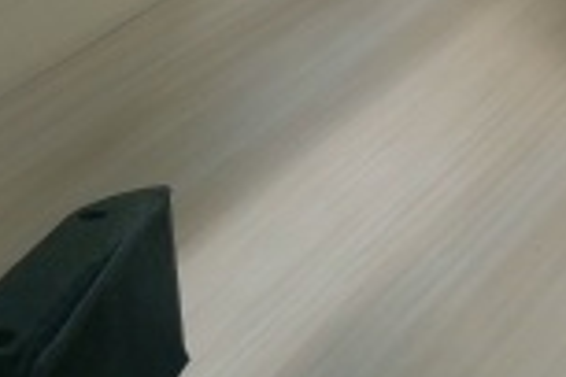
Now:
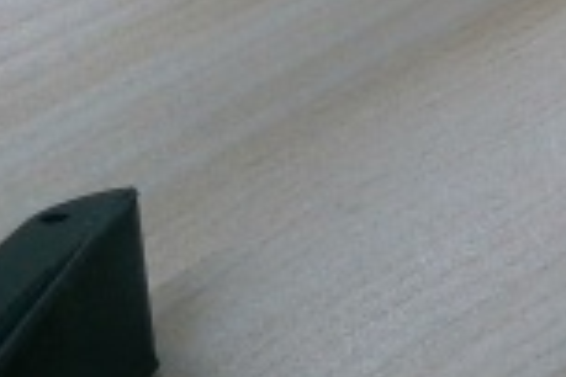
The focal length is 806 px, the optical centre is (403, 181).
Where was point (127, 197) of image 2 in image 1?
on the gripper
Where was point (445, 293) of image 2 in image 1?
out of view
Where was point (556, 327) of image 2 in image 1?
out of view
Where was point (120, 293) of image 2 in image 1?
on the gripper
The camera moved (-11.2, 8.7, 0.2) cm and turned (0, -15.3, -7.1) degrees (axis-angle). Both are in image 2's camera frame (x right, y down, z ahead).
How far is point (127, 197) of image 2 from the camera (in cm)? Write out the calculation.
Same point in image 1: it moves with the camera, so can't triangulate
Depth by eye ≈ 8.6 cm
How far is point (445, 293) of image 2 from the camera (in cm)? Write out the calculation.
Same point in image 1: out of view, so can't triangulate
Depth by eye ≈ 11.3 cm
